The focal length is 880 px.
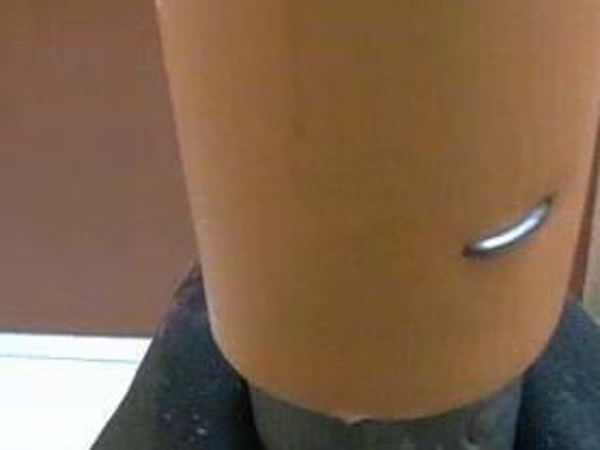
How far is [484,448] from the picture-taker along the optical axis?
63mm

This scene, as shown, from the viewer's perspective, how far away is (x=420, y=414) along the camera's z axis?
5.9 cm

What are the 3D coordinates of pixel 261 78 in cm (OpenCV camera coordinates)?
(-0.3, -1.0, 6.0)

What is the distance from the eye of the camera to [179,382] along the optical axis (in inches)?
2.66

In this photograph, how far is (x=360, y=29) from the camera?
0.055 m

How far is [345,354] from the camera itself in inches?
2.25

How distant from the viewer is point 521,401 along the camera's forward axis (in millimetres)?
65

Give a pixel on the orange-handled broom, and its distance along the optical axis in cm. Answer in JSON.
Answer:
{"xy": [381, 44], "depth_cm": 5.6}

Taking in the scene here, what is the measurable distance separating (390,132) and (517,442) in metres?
0.025

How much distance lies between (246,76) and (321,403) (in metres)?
0.023

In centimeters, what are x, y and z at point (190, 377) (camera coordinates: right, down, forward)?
(-0.9, 1.2, 6.8)

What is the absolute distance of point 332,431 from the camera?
6.0 cm

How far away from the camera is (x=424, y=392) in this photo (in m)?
0.058
